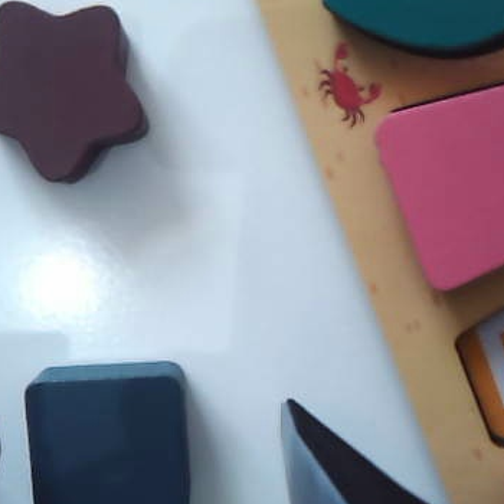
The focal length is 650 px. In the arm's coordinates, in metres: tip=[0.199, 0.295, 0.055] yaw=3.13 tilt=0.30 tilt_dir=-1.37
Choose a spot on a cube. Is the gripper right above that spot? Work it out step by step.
Cube: pixel (108, 442)
Going straight down, the gripper lands at: (137, 425)
Gap right in the picture ≈ -0.005 m
Gap up in the picture ≈ -0.003 m
Picture right, in the arm's axes = (cos(yaw), sin(yaw)) = (cos(3.13), sin(3.13)) = (-1.000, 0.012)
Picture up, in the arm's axes = (-sin(yaw), cos(yaw)) = (-0.012, -1.000)
Move = gap right × picture right + gap up × picture up = -0.005 × (-1.000, 0.012) + (-0.003) × (-0.012, -1.000) = (0.005, 0.003) m
New position = tip + move = (0.199, 0.295) + (0.005, 0.003) = (0.204, 0.298) m
Length of the move = √(0.005² + 0.003²) = 0.006 m
Lined up (within 0.02 m)? 0.006 < 0.02, so yes
